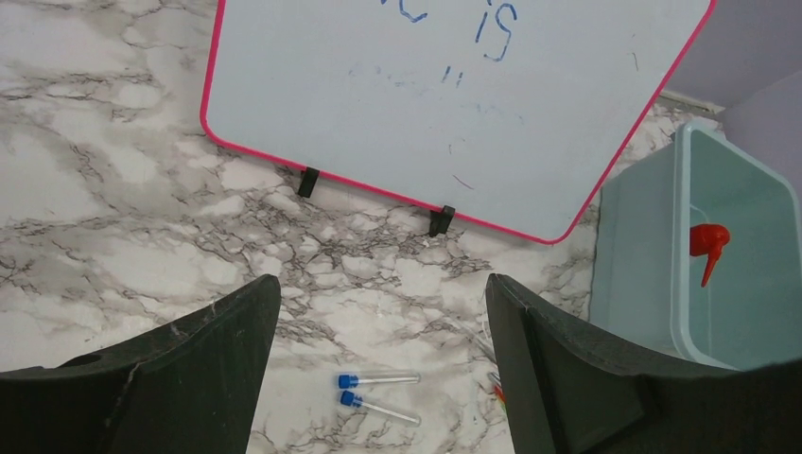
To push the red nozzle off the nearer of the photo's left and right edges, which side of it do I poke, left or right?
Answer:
Left
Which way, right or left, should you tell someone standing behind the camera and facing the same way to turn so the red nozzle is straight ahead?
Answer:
Right
